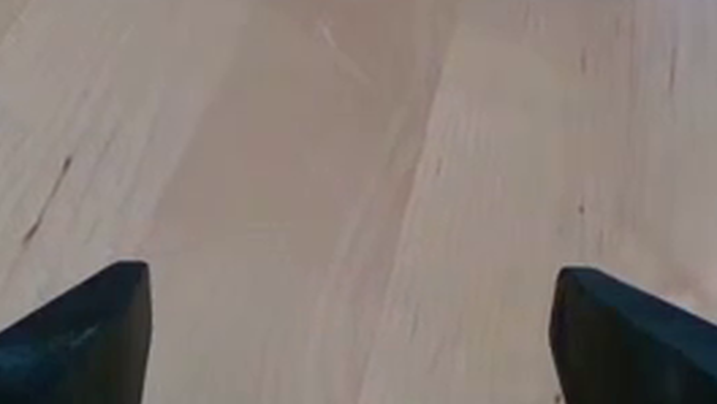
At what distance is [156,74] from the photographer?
0.19 metres

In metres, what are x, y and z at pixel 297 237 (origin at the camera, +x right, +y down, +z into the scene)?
(-0.013, 0.007, 0.174)

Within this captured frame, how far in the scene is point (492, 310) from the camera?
178 mm

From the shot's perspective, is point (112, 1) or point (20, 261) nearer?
point (20, 261)

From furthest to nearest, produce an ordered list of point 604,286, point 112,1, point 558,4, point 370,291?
1. point 558,4
2. point 112,1
3. point 370,291
4. point 604,286

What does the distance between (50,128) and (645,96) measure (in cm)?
14.5

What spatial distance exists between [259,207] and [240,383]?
0.04 metres

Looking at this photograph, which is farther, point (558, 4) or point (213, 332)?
point (558, 4)

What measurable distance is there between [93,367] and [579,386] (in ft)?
0.17

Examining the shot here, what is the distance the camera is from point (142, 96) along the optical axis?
0.597ft

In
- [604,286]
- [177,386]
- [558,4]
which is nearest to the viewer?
[604,286]

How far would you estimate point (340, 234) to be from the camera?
0.18 metres

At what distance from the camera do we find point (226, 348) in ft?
0.51

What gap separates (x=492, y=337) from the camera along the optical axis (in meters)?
0.17

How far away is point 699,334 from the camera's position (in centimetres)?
9.0

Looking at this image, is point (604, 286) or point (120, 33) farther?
point (120, 33)

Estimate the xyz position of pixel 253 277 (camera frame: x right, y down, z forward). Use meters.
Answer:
(-0.020, 0.014, 0.166)

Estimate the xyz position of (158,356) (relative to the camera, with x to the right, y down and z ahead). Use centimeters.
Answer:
(-3.5, 2.7, 15.2)

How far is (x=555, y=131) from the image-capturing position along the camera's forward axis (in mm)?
212

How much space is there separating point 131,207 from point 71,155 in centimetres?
1.6

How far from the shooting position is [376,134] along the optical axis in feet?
0.64
